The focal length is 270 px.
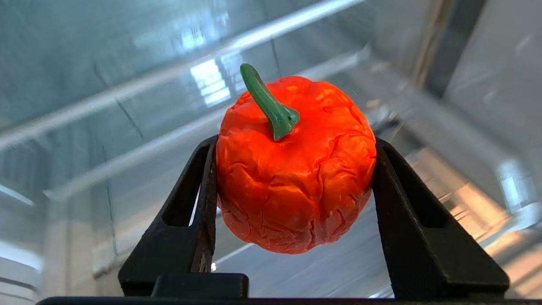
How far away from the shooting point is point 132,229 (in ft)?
1.110

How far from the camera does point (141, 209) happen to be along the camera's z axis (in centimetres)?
34.0

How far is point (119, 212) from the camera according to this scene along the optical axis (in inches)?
13.10
